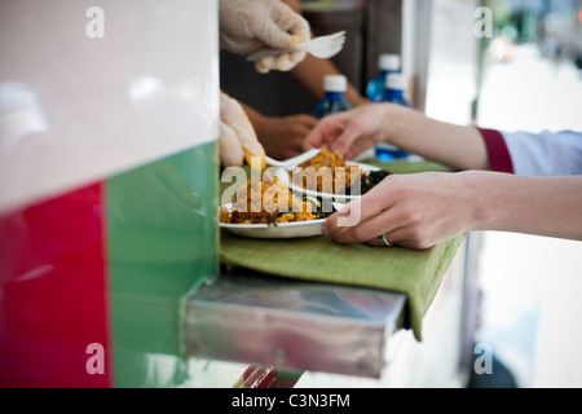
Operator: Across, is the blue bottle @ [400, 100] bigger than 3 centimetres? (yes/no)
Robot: yes
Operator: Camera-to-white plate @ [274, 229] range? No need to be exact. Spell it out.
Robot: one hundred twenty-three centimetres
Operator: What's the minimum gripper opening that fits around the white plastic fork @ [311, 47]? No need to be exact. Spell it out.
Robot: two centimetres
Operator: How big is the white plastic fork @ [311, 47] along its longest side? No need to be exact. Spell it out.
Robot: nineteen centimetres
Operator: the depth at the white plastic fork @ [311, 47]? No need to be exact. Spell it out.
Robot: one hundred fifty-six centimetres
